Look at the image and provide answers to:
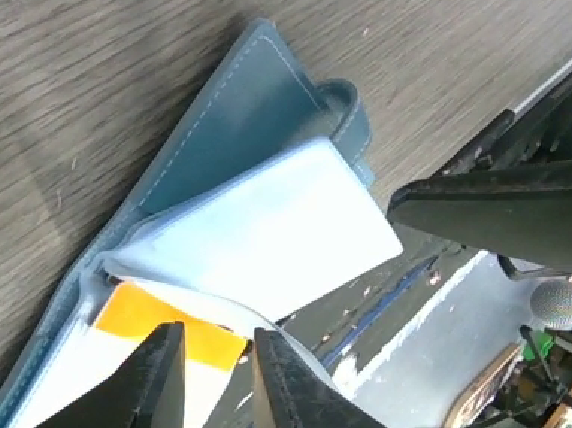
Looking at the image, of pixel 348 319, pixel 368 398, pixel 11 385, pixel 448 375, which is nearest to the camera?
pixel 11 385

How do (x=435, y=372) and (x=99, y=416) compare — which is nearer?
(x=99, y=416)

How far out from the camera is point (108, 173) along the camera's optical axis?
0.16 meters

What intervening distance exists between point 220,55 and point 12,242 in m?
0.07

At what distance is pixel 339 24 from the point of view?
0.21 m

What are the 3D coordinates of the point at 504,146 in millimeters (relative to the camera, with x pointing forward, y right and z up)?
(378, 121, 37)

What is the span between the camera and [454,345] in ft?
1.80

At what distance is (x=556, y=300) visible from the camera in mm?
703

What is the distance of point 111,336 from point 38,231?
3.7cm

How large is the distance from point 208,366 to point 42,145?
0.10m

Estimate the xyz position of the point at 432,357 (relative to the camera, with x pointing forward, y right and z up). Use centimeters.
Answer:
(51.3, 11.4, -11.3)

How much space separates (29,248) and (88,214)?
0.02m

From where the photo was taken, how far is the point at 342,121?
19.2cm

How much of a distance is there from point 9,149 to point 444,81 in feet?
0.67

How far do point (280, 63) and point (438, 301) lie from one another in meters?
0.30

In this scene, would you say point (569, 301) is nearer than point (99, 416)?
No

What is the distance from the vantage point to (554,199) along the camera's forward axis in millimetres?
145

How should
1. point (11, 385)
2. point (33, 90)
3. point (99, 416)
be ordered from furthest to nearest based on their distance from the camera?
point (11, 385)
point (33, 90)
point (99, 416)

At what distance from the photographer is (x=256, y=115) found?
0.598ft

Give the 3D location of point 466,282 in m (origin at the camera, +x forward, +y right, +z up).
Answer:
(0.480, 0.130, -0.051)

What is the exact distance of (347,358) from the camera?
35.6cm

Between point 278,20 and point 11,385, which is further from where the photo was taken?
point 278,20

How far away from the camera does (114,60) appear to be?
146 mm
